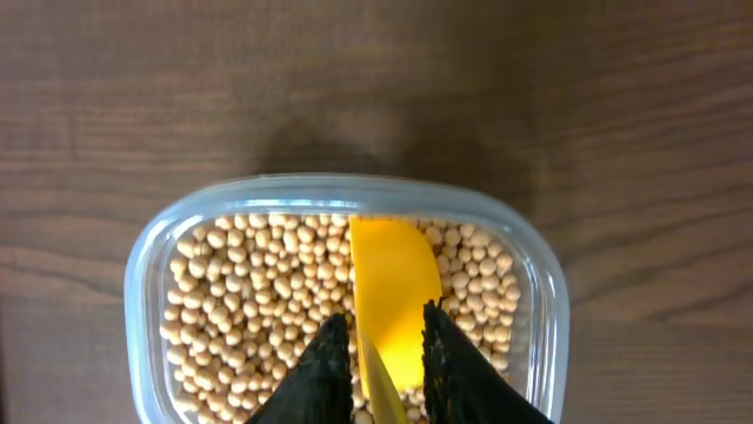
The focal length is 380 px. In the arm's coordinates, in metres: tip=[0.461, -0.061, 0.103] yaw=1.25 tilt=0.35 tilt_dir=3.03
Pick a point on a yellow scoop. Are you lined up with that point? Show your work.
Yellow scoop: pixel (393, 246)
Going straight down, the gripper lands at: (380, 308)
Error right in the image ≈ 0.004 m
Error up in the image ≈ 0.018 m
Image right, in the arm's axes = (cos(yaw), sin(yaw)) = (cos(1.25), sin(1.25)) = (0.315, 0.949)
Image up, in the arm's axes = (-sin(yaw), cos(yaw)) = (-0.949, 0.315)
Move = error right × image right + error up × image up = 0.004 × (0.315, 0.949) + 0.018 × (-0.949, 0.315) = (-0.016, 0.009) m
New position = tip + move = (0.461, -0.061) + (-0.016, 0.009) = (0.445, -0.052) m
Distance to move = √((-0.016)² + 0.009²) = 0.018 m
Lined up (within 0.02 m)? 0.018 < 0.02, so yes
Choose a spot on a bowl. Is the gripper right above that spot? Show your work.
Bowl: pixel (299, 193)
Going straight down, the gripper lands at: (380, 308)
Error right in the image ≈ -0.029 m
Error up in the image ≈ 0.037 m
Image right, in the arm's axes = (cos(yaw), sin(yaw)) = (cos(1.25), sin(1.25)) = (0.315, 0.949)
Image up, in the arm's axes = (-sin(yaw), cos(yaw)) = (-0.949, 0.315)
Move = error right × image right + error up × image up = -0.029 × (0.315, 0.949) + 0.037 × (-0.949, 0.315) = (-0.044, -0.016) m
New position = tip + move = (0.461, -0.061) + (-0.044, -0.016) = (0.417, -0.077) m
Distance to move = √((-0.044)² + (-0.016)²) = 0.047 m
Lined up (within 0.02 m)? 0.047 ≥ 0.02, so no
